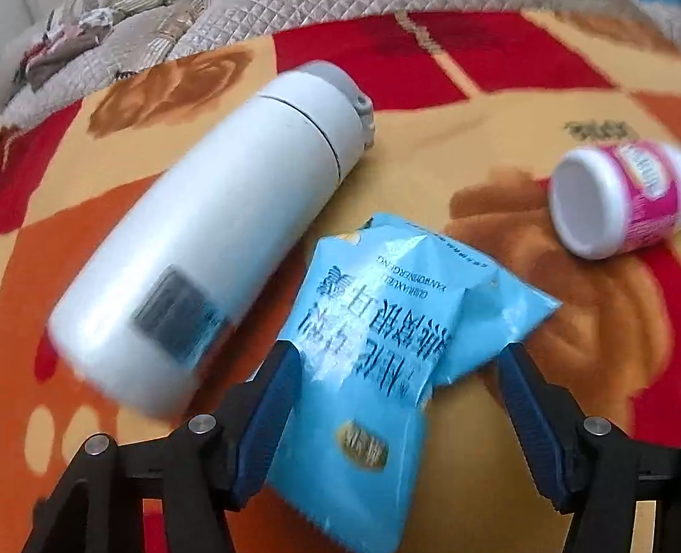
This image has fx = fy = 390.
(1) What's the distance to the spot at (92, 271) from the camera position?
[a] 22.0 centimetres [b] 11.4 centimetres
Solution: b
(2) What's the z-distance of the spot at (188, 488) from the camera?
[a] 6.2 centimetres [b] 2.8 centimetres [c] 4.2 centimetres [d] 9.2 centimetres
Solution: a
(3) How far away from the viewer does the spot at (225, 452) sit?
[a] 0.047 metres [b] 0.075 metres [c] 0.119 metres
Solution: b
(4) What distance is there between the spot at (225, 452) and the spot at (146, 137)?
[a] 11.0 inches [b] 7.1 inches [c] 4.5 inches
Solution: a
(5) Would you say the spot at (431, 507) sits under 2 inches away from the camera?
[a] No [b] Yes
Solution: a
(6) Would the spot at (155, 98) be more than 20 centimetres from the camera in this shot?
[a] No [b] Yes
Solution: b
